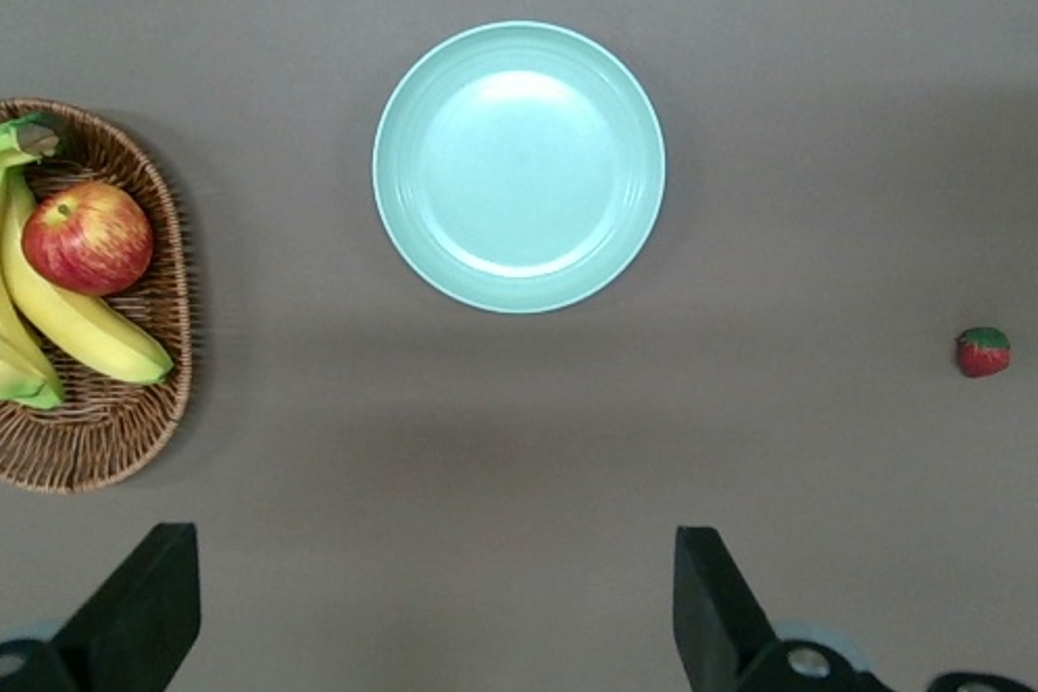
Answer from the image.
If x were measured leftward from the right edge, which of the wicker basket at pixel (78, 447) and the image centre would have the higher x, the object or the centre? the object
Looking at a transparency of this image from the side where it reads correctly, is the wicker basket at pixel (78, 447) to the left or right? left
